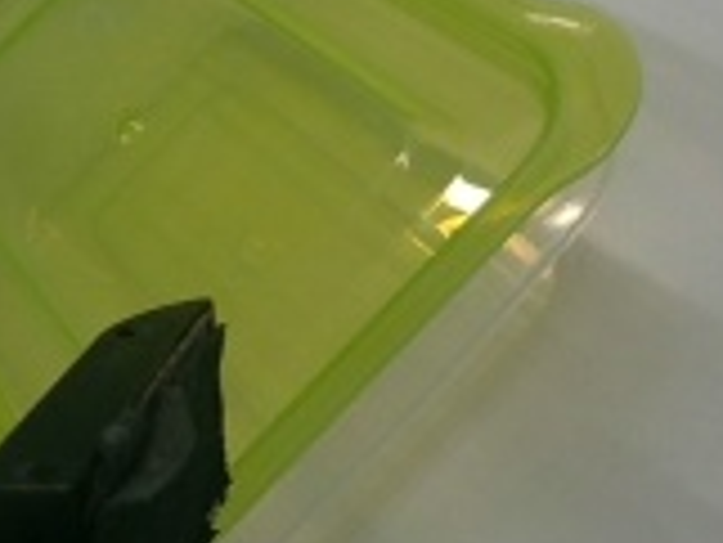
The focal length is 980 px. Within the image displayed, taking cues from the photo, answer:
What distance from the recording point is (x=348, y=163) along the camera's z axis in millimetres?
213

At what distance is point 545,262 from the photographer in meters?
0.184

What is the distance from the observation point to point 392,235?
0.200 metres

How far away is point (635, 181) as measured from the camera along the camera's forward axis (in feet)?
0.603

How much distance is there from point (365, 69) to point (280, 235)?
43 millimetres

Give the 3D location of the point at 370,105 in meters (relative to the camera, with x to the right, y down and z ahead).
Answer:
(0.002, -0.036, 0.217)

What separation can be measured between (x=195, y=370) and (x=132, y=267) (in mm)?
134

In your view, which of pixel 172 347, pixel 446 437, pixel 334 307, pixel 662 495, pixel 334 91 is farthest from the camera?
pixel 334 91

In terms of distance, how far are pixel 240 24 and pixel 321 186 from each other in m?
0.055

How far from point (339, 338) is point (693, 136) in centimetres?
7.9

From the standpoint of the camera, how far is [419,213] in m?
0.200

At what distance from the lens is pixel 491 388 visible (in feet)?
0.580

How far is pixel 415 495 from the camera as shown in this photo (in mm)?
173

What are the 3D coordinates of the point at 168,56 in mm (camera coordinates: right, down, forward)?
(-46, -52, 245)

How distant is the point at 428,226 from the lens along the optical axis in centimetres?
19.8

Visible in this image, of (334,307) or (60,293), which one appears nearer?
(334,307)

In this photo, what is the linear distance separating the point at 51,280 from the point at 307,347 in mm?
70

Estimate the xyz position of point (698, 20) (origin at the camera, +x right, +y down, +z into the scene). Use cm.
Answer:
(6.8, -5.1, 19.5)

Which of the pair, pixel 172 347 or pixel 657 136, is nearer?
pixel 172 347

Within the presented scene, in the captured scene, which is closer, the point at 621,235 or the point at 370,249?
the point at 621,235

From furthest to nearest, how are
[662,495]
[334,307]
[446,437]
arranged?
[334,307]
[446,437]
[662,495]

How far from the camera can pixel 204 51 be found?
0.797 feet
